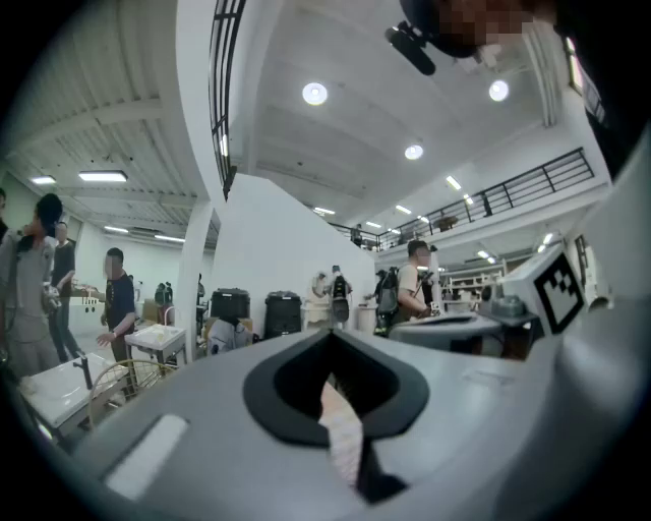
Input: Length of the straight line joining the spot at (405, 141) and the spot at (375, 255)? (in meters)
Output: approx. 4.55 m
Input: Quick one: depth of the spot at (253, 313)? (in meters)
Output: approx. 2.72 m
Input: Work out how far the spot at (405, 141) is from the camera's viewpoint. (in meters)
Output: approx. 4.22 m
